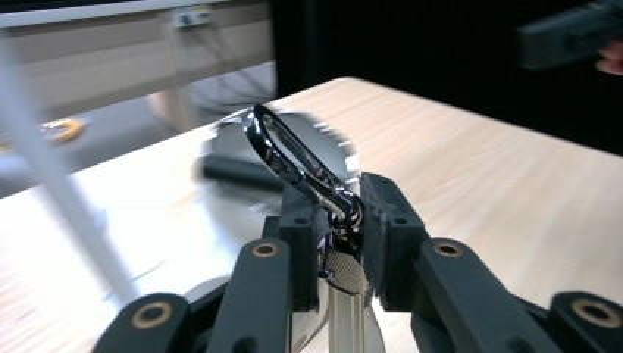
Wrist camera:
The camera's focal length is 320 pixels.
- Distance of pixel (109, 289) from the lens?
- 21.6 cm
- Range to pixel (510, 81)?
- 83.3 cm
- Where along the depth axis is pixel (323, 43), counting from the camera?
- 136.2 cm
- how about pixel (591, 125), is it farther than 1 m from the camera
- No
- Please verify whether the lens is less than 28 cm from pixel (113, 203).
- No
